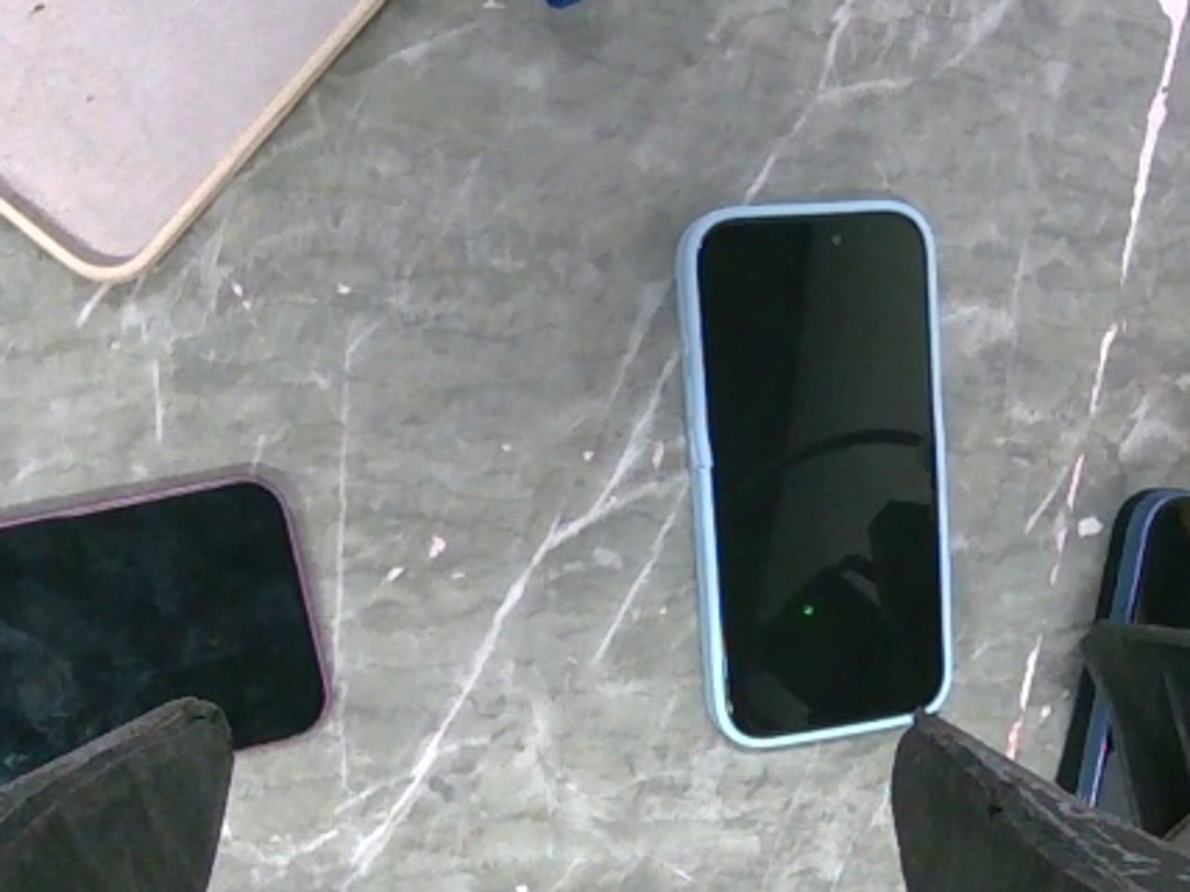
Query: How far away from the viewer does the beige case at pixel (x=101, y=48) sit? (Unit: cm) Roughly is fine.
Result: 29 cm
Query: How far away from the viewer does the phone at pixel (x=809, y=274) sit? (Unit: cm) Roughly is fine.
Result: 33 cm
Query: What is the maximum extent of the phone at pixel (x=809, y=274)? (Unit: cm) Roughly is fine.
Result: 15 cm
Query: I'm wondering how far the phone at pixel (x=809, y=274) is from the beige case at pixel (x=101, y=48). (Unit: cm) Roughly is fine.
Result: 19 cm
